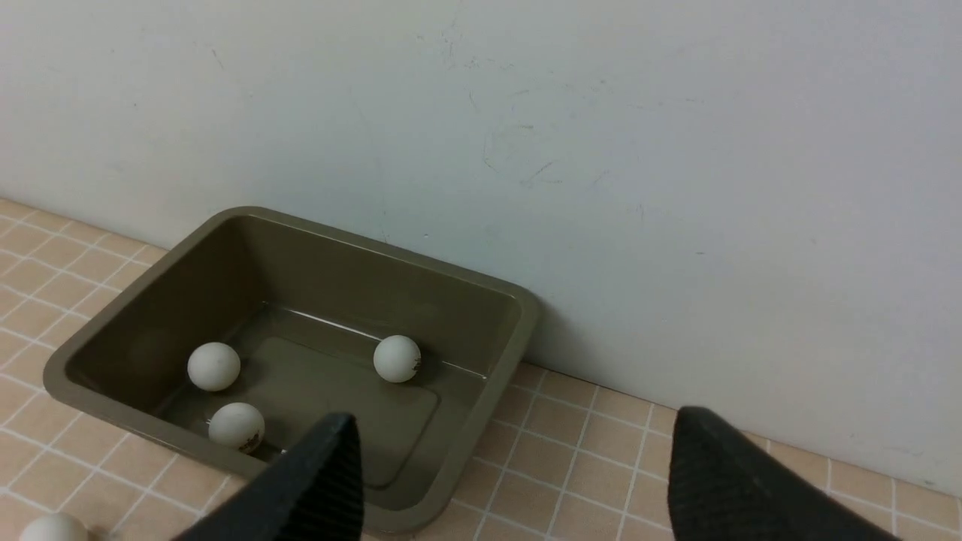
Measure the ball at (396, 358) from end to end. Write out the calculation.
Actual span ~ 4.0 cm
Opposite edges: (396, 335), (396, 382)
Span in the image = 382 - 335 = 47 px
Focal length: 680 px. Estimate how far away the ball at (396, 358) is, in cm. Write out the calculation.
Distance from the camera = focal length * actual span / span in the image = 680 * 4.0 / 47 = 57.9 cm
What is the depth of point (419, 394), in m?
0.580
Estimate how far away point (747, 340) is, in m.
0.513
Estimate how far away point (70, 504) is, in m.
0.498
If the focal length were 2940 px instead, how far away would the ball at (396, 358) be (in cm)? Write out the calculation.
Distance from the camera = focal length * actual span / span in the image = 2940 * 4.0 / 47 = 250.2 cm
